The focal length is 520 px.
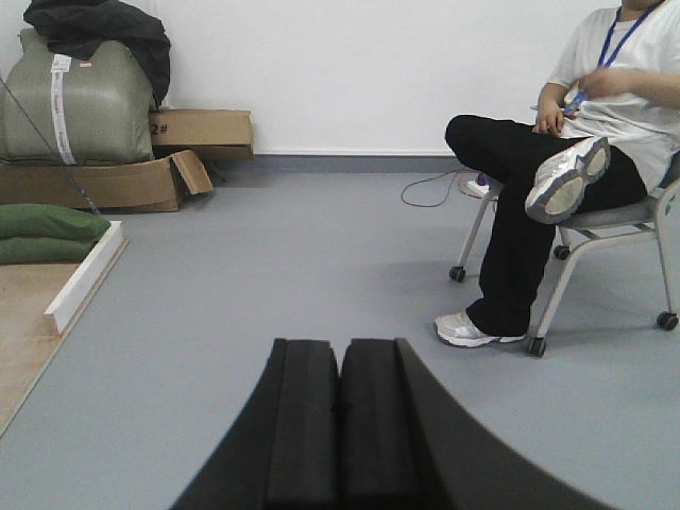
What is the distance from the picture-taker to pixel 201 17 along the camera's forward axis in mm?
2561

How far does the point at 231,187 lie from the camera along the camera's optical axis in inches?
107.38

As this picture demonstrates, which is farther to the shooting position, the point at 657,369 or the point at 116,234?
the point at 116,234

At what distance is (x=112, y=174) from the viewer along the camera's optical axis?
2.274m

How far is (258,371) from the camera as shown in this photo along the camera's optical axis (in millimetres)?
1440

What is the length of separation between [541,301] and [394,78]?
1449 mm

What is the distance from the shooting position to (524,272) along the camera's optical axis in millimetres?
1445

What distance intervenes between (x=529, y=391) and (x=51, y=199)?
81.86 inches

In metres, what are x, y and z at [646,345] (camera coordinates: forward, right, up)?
(1.614, 0.934, -0.326)

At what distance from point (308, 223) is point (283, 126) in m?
0.746

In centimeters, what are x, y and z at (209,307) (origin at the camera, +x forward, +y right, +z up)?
(173.7, -42.5, -22.7)

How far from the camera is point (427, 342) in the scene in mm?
1600

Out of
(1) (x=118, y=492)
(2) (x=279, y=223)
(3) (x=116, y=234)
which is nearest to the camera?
(1) (x=118, y=492)

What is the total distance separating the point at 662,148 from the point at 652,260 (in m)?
0.790

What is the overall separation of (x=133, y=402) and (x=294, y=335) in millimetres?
469

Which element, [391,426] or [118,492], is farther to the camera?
[118,492]

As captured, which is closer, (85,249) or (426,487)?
(426,487)

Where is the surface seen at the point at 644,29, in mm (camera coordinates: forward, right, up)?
(1498, 862, 593)

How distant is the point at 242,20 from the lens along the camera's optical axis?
2.574 meters

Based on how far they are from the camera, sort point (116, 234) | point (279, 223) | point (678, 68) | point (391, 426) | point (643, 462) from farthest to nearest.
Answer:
point (279, 223), point (116, 234), point (678, 68), point (643, 462), point (391, 426)

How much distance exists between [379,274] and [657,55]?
109.3 cm

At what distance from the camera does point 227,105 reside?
277.2 centimetres

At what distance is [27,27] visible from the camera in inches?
99.81
